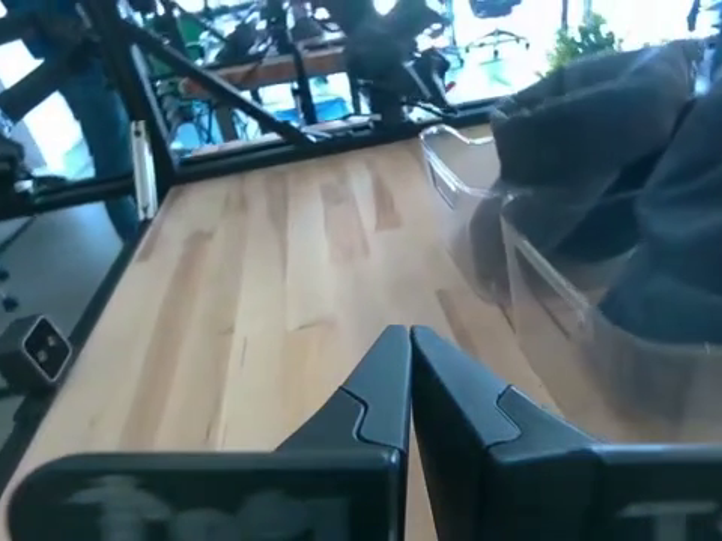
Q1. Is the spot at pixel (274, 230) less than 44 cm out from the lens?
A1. no

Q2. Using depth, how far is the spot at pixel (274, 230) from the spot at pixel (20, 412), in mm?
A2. roughly 298 mm

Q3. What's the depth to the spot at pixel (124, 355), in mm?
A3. roughly 410 mm

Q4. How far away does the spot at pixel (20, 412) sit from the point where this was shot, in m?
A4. roughly 0.370 m

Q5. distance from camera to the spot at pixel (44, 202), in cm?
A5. roughly 73.9 cm

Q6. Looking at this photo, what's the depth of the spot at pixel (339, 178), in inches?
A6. roughly 26.9 in

